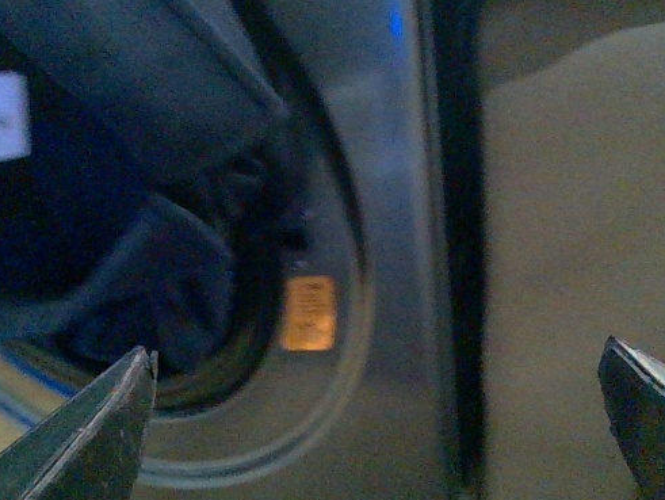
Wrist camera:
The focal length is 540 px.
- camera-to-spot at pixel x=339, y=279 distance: 34.9 cm
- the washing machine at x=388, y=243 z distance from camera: 32.3 cm
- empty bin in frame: No
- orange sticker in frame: Yes
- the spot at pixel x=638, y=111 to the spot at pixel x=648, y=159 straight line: 2.5 cm
